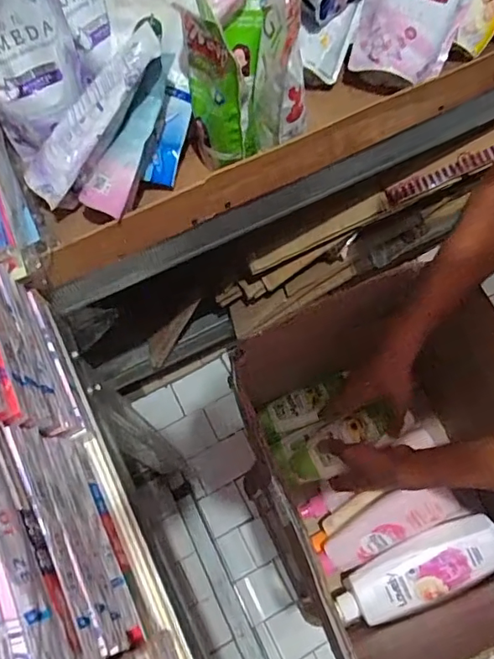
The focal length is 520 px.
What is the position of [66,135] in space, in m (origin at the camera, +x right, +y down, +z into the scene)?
(-0.192, -0.208, 0.564)

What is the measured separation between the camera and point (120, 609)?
1.313ft

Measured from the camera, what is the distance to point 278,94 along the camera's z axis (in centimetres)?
53.9

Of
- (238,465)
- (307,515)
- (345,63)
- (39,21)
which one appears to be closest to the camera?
(39,21)

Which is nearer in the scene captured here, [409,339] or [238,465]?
[409,339]

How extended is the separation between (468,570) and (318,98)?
24.91 inches

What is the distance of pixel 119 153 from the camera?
54.6cm

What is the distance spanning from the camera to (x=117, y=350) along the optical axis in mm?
1100

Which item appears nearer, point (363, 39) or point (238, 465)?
point (363, 39)

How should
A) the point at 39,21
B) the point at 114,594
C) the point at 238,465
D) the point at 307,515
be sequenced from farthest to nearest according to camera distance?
the point at 238,465 > the point at 307,515 > the point at 39,21 > the point at 114,594

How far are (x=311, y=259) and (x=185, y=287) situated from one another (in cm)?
28.4

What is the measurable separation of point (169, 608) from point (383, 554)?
33.2 cm

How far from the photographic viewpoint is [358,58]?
63.1 centimetres

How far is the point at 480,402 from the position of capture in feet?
2.23

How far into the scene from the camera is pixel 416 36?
2.002 ft

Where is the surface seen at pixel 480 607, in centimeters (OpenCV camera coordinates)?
(28.7, 34.2, 64.2)

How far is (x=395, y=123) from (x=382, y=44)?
92 millimetres

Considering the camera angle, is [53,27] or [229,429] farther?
[229,429]

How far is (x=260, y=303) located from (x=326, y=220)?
0.719ft

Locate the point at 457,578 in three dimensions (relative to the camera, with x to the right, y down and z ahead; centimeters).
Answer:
(26.6, 31.4, 65.8)

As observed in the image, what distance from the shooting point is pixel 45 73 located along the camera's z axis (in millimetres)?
567

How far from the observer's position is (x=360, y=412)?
26.16 inches

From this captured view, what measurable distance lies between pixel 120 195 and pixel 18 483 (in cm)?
31.8
